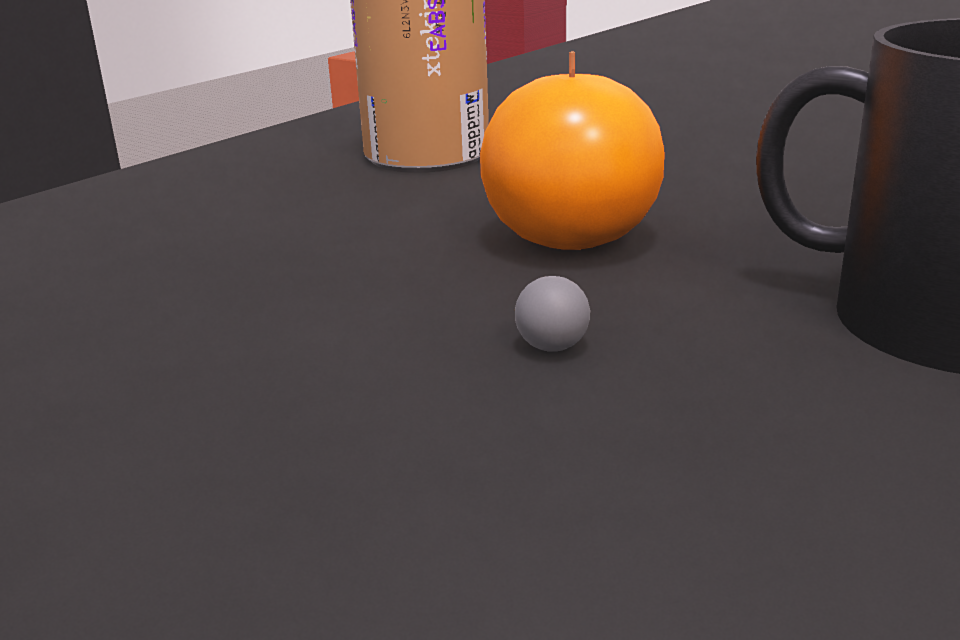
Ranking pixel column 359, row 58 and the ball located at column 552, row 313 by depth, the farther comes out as pixel column 359, row 58.
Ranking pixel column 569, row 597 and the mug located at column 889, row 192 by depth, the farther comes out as the mug located at column 889, row 192.
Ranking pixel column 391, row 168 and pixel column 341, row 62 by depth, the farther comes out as pixel column 341, row 62.
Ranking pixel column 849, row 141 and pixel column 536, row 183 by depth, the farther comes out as pixel column 849, row 141.
